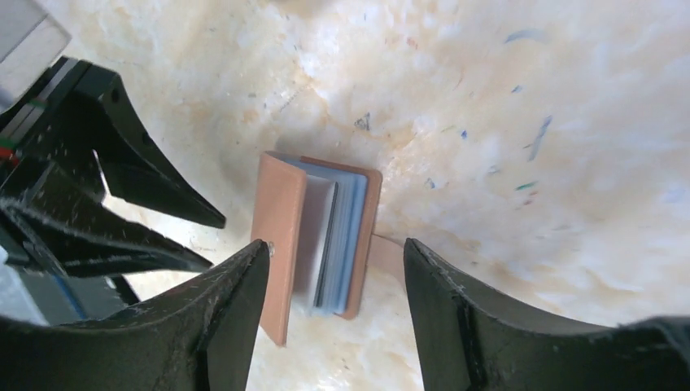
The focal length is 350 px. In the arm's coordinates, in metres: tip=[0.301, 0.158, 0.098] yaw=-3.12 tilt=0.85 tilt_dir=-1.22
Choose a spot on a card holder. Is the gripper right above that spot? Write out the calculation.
Card holder: pixel (281, 183)
Where the gripper would land: (383, 220)
Offset right in the image ≈ -0.047 m
Offset up in the image ≈ 0.024 m
Image right, in the arm's axes = (cos(yaw), sin(yaw)) = (cos(-3.12), sin(-3.12)) = (-1.000, -0.022)
Image up, in the arm's axes = (-sin(yaw), cos(yaw)) = (0.022, -1.000)
Move = offset right × image right + offset up × image up = -0.047 × (-1.000, -0.022) + 0.024 × (0.022, -1.000) = (0.048, -0.023) m
New position = tip + move = (0.301, 0.158) + (0.048, -0.023) = (0.349, 0.135) m
Length of the move = √(0.048² + (-0.023)²) = 0.053 m
Lined up (within 0.02 m)? 0.053 ≥ 0.02, so no
